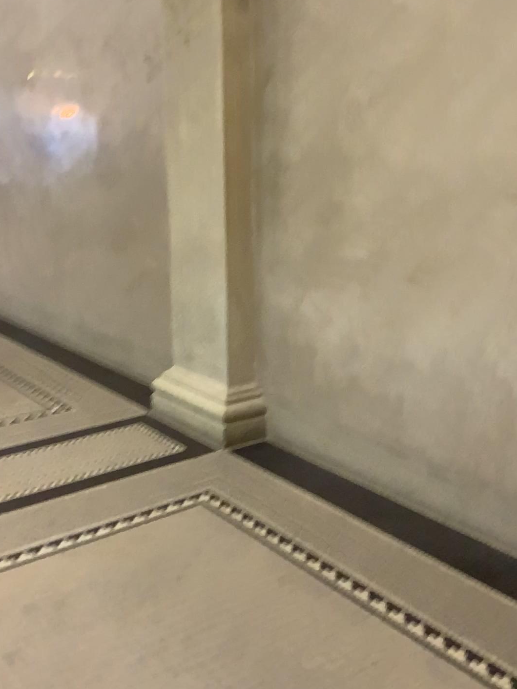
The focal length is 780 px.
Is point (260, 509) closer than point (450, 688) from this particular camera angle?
No

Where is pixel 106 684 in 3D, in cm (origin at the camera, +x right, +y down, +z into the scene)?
(-43, 97, 223)

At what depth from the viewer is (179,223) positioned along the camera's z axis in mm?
4017

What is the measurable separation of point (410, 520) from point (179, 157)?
207 centimetres

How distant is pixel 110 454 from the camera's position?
12.8ft

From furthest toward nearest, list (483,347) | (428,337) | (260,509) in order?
1. (260,509)
2. (428,337)
3. (483,347)

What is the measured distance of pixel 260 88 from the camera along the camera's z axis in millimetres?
3671

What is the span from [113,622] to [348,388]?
4.88 ft

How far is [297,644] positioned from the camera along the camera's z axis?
2408 millimetres

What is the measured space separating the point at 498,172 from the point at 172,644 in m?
1.90

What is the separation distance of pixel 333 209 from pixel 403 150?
0.47 metres

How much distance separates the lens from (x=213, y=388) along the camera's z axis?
4.06 metres

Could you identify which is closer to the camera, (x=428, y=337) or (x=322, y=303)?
(x=428, y=337)

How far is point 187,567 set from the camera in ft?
9.33

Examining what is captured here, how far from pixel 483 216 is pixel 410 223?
1.14ft

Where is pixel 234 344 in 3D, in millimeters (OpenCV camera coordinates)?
(-122, 0, 4031)

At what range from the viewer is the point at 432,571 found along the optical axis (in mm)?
2825

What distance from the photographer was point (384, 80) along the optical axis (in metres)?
3.05

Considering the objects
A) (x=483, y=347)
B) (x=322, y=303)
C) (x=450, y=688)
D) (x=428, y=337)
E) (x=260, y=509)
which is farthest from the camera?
(x=322, y=303)

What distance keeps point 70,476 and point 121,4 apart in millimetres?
2770

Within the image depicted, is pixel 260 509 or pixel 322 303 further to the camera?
pixel 322 303

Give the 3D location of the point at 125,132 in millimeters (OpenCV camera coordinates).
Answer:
(-814, -1295, 4742)

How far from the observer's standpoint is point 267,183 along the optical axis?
373 cm
